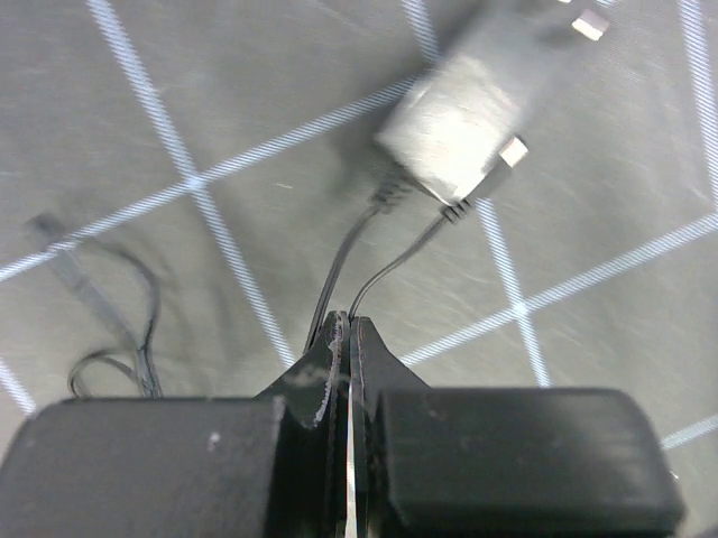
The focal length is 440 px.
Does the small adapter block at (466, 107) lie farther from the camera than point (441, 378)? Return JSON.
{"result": false}

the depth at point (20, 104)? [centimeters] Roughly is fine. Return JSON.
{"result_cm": 16}

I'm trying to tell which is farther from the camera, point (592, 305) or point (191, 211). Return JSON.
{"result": "point (592, 305)"}

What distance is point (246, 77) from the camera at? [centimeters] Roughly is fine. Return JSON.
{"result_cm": 17}

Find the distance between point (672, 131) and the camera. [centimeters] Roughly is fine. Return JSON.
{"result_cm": 19}

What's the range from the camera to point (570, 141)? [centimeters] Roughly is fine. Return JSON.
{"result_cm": 18}

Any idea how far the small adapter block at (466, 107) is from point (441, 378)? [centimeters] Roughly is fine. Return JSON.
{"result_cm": 12}

